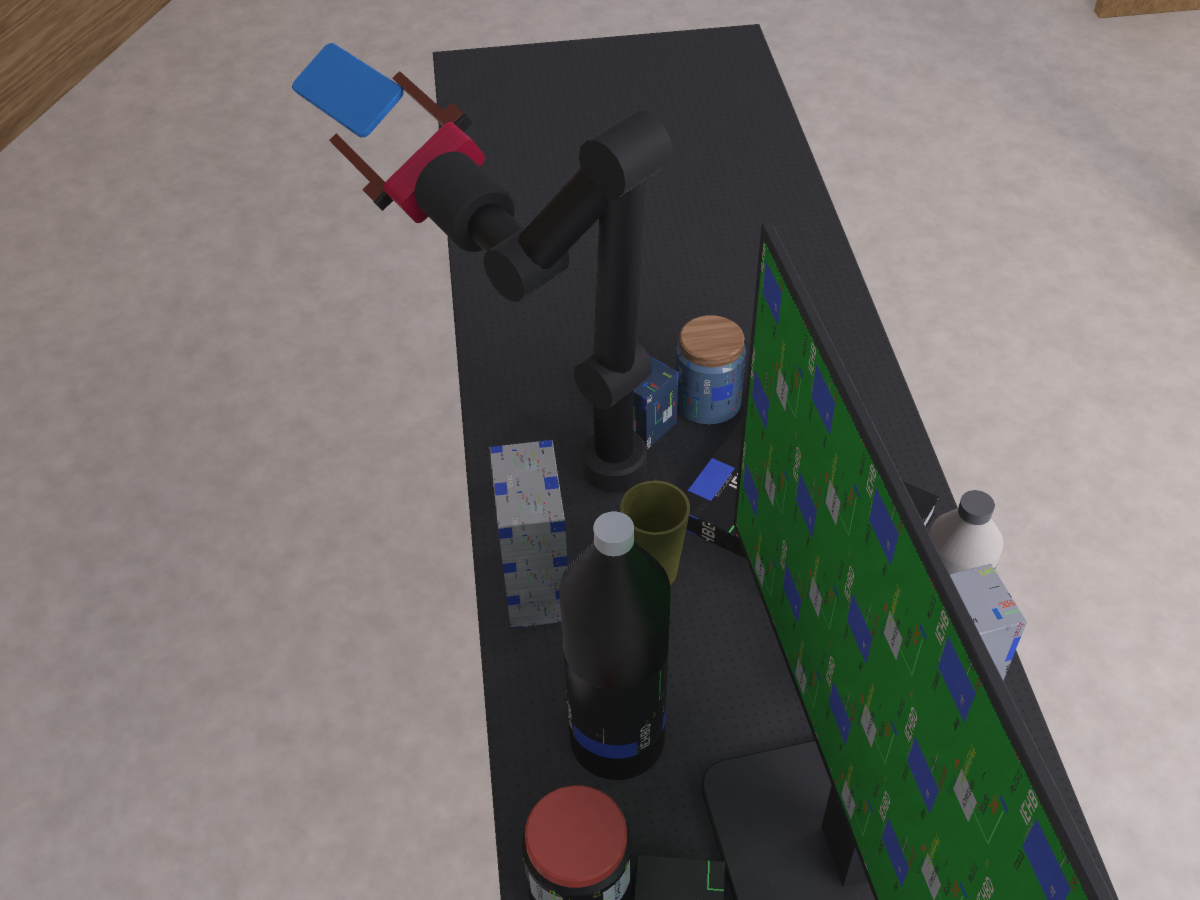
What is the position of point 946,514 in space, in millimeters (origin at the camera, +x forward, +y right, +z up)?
(1183, 320, -60)

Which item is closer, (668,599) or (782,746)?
(668,599)

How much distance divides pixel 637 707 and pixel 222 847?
50.08 inches

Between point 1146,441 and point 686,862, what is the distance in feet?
6.260

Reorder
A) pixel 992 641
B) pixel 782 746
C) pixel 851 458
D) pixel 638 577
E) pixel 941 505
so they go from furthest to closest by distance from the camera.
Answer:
1. pixel 941 505
2. pixel 782 746
3. pixel 992 641
4. pixel 638 577
5. pixel 851 458

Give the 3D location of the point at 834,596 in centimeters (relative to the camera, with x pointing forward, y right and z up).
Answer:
(91.5, 16.8, -10.5)

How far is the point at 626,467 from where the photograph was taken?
4.445ft

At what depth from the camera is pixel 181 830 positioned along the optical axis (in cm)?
209.5

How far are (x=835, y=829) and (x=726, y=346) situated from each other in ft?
1.743

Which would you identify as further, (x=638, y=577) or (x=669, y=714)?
(x=669, y=714)

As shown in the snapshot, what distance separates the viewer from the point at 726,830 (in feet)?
3.635

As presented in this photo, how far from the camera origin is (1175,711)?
2207 mm

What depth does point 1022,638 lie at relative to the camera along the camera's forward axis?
2.312m

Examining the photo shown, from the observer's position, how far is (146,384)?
109.79 inches

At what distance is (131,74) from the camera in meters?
3.620

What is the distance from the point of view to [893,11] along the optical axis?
12.372 feet

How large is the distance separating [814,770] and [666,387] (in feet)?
1.448
